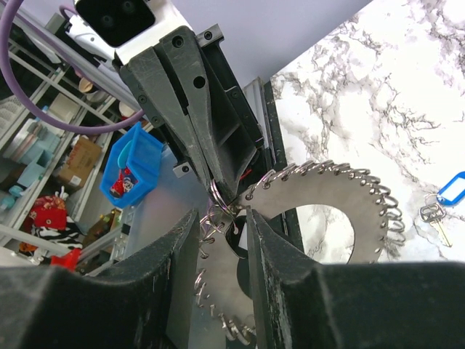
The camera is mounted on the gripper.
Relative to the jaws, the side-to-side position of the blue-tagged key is 25 centimeters to the right.
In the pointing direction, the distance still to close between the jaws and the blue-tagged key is 11 centimeters.
